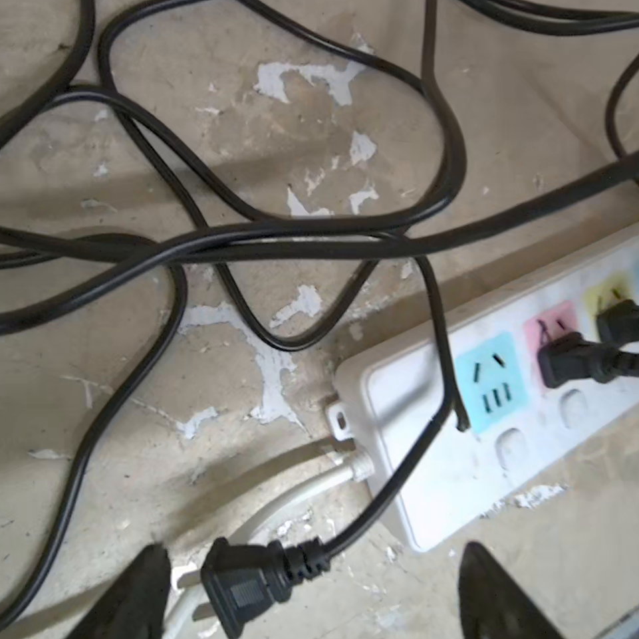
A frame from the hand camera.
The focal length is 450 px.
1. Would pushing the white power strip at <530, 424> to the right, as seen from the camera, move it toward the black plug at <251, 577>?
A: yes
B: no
B
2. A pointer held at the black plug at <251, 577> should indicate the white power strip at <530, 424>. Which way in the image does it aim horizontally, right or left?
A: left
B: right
B
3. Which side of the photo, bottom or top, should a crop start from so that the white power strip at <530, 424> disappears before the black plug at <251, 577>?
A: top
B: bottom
A
